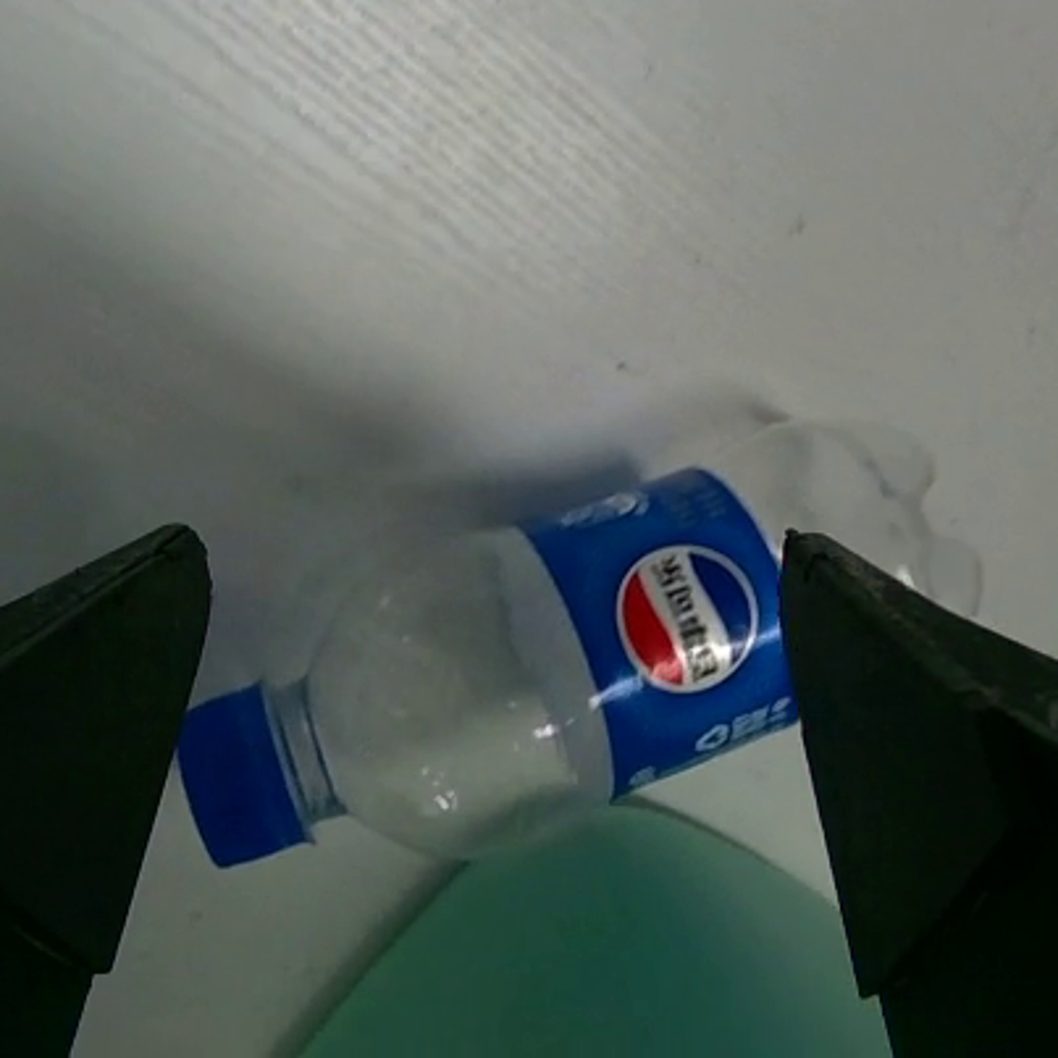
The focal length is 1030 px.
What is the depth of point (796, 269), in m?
0.233
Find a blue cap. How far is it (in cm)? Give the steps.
Position in the image: (240, 788)
Edges: (211, 701), (262, 856)
Apparent size = √((262 − 211)² + (856 − 701)²) = 163 px
Actual size ≈ 2.9 cm
Distance = focal length × actual size / apparent size = 1030 × 2.9 / 163 = 18.3 cm
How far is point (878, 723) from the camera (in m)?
0.108
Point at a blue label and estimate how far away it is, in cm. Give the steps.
Position in the image: (665, 573)
Edges: (630, 492), (720, 750)
Apparent size = √((720 − 630)² + (750 − 492)²) = 273 px
Actual size ≈ 5.2 cm
Distance = focal length × actual size / apparent size = 1030 × 5.2 / 273 = 19.6 cm
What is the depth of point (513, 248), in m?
0.209
